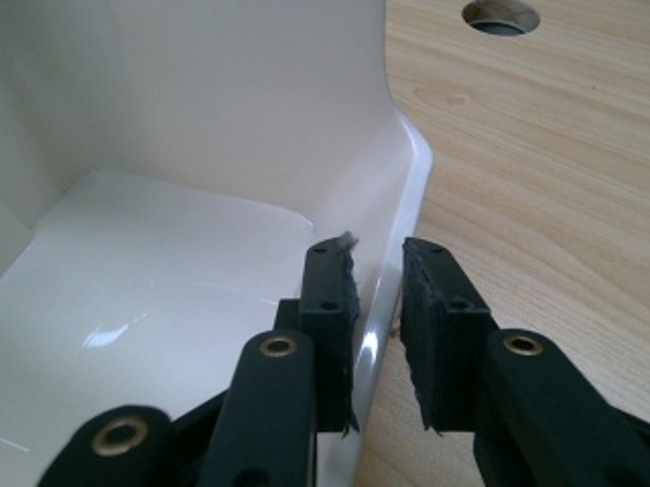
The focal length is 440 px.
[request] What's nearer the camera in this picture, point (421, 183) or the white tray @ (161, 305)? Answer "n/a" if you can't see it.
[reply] Pretty sure it's point (421, 183).
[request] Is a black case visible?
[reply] no
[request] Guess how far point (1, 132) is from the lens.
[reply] Estimated at 16.7 cm.
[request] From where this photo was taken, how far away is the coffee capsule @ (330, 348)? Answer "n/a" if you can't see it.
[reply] n/a
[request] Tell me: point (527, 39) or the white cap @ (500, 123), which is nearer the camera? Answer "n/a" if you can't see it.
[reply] n/a
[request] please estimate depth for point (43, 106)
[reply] About 17.7 cm.
